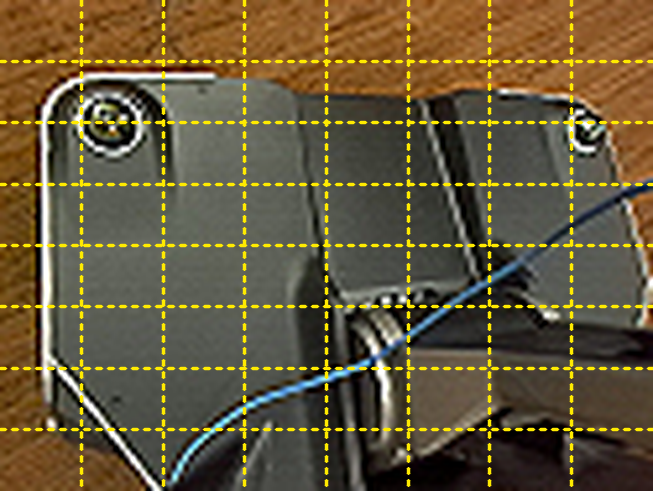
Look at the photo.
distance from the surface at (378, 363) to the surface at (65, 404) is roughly 24 centimeters
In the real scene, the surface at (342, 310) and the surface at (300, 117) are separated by 24 centimeters, point to point.
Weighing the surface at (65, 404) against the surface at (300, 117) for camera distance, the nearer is the surface at (65, 404).
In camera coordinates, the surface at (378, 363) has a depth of 34 centimeters.
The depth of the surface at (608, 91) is 98 centimeters.
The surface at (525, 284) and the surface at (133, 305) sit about 37 centimeters from each other.
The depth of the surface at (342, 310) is 39 centimeters.
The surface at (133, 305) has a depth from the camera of 38 centimeters.
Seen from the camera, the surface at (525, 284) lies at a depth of 49 centimeters.
